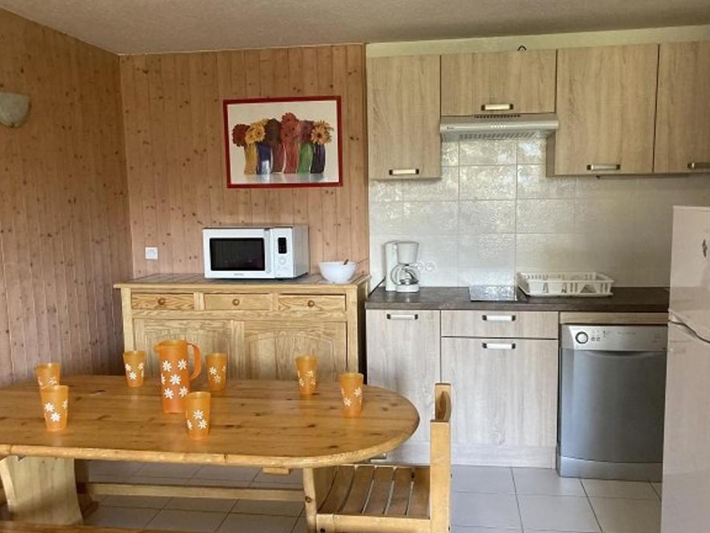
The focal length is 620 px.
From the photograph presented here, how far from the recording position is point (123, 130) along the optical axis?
3891 mm

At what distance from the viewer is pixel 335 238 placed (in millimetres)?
3749

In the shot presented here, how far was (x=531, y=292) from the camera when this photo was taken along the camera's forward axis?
3.18 metres

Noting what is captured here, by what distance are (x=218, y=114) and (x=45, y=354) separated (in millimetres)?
1679

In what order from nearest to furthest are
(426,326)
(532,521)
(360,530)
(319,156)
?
1. (360,530)
2. (532,521)
3. (426,326)
4. (319,156)

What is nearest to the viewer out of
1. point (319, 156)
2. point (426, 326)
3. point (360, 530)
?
point (360, 530)

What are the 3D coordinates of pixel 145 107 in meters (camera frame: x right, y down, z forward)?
(-1.29, -0.98, 3.87)

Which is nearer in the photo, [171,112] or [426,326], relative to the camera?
[426,326]

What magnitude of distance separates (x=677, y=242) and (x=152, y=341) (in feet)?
8.78

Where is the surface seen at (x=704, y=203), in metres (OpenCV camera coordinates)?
(1.90, -0.34, 3.37)

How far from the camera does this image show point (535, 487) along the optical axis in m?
2.96

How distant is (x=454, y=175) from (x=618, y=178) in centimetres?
90

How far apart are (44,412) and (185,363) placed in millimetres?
405

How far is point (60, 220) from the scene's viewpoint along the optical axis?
10.7ft

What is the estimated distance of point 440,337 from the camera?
10.3 feet

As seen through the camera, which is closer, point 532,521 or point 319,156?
point 532,521

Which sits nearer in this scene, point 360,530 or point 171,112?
point 360,530

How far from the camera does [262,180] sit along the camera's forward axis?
12.3 feet

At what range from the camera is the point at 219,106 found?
3780 mm

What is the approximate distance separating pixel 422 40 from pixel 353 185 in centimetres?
90

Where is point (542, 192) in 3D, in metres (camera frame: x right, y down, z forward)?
(1.06, -0.42, 3.51)

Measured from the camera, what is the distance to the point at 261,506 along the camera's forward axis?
2840mm

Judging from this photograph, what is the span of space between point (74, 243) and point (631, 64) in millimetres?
3034
